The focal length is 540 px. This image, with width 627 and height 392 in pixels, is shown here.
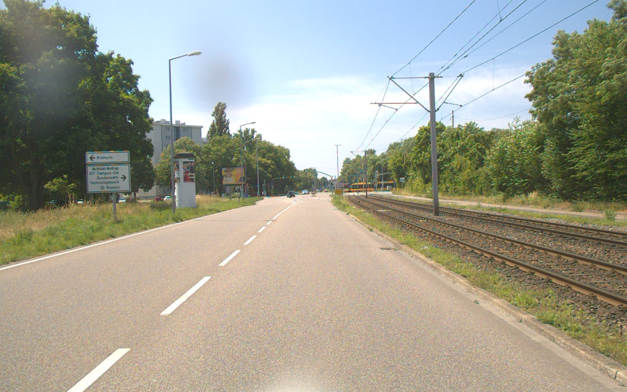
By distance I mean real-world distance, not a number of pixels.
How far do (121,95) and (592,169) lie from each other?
3248 cm

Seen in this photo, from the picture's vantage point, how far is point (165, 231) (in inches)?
790

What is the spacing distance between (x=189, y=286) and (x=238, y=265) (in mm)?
2684

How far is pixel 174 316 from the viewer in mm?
6615

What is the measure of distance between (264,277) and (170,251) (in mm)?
4926

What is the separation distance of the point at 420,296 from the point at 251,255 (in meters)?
5.78

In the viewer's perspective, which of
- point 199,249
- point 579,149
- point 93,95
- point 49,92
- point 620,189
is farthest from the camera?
point 93,95

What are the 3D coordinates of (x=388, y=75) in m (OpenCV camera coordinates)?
(4.05, -6.20, 29.22)

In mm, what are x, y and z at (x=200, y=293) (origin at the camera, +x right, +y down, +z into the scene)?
(-1680, 1386, 8077)

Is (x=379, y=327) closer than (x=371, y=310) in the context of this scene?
Yes

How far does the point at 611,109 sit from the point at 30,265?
1149 inches

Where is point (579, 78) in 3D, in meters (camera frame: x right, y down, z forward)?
(15.97, -6.73, 32.30)

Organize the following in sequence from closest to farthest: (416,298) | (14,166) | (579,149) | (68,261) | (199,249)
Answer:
(416,298) → (68,261) → (199,249) → (579,149) → (14,166)

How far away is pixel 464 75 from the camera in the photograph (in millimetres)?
29303

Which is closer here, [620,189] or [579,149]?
[620,189]

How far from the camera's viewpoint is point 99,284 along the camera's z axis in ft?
29.2

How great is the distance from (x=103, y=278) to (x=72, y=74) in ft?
112

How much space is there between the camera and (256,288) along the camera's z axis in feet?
27.7

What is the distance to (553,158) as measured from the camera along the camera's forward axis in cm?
3524

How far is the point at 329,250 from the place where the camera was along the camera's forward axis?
14.1 metres

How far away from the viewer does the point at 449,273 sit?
1002 cm

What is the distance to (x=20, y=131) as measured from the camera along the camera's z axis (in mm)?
40004

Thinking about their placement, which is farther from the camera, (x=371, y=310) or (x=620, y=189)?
(x=620, y=189)
